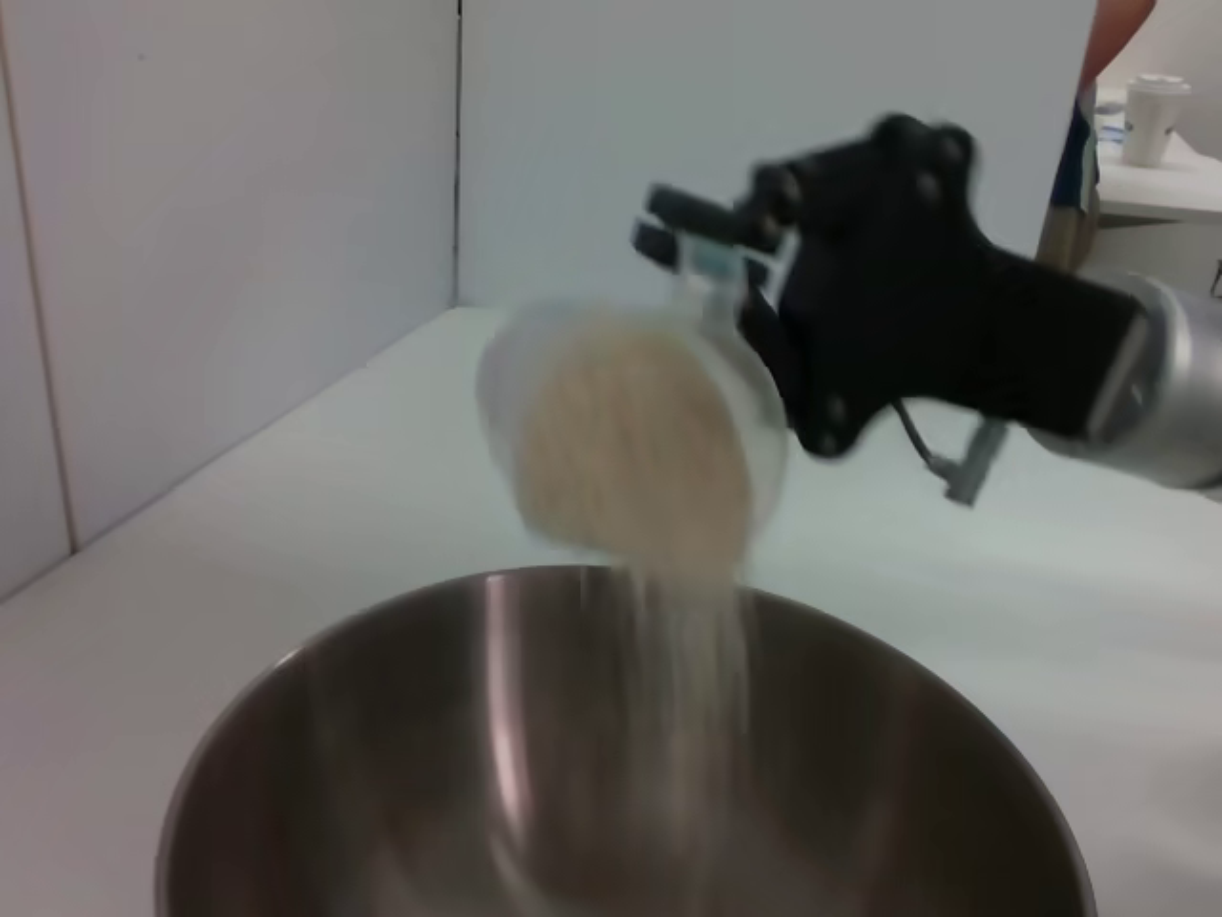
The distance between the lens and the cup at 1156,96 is 167.1 cm.
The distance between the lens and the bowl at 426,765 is 36.9 cm.
